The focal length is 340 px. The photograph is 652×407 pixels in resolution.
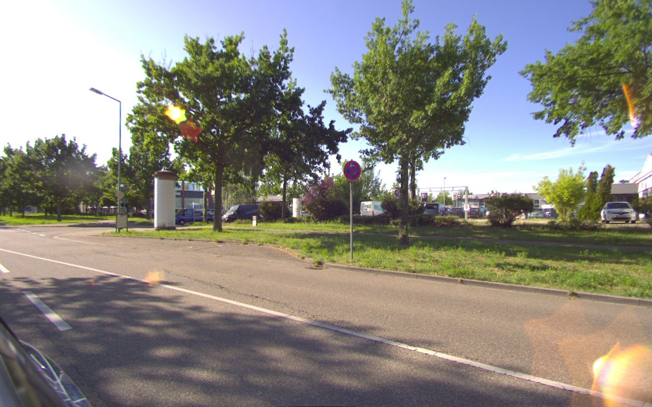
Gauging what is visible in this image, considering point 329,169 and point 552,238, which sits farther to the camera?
point 329,169

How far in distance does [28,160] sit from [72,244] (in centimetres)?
3213

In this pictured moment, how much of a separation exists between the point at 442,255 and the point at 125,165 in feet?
155

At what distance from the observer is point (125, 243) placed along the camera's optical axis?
1682cm

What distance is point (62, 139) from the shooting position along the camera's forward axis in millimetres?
42072

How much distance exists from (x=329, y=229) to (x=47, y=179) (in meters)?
36.3

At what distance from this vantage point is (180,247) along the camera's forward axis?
14851 mm

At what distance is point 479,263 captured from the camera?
29.3ft

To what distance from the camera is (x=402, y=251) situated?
36.3 feet

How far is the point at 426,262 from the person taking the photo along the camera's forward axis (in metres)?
9.36

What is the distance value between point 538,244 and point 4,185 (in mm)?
74041

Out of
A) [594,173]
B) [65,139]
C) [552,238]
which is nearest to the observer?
[552,238]

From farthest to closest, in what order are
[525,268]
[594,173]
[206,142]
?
[594,173] > [206,142] > [525,268]

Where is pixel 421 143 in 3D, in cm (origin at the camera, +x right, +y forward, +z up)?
(354, 1192, 201)

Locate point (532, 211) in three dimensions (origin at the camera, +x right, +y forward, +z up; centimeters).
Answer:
(1141, 1828, -46)

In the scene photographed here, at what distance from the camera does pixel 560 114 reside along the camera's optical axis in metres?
15.5

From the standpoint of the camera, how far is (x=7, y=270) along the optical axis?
8746 mm

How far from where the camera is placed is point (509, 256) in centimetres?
1000

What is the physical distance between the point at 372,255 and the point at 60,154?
46891mm

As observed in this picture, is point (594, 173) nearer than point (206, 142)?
No

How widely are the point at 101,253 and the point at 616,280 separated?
611 inches

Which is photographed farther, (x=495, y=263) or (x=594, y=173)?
(x=594, y=173)

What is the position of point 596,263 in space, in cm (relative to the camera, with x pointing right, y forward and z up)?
(704, 867, -151)
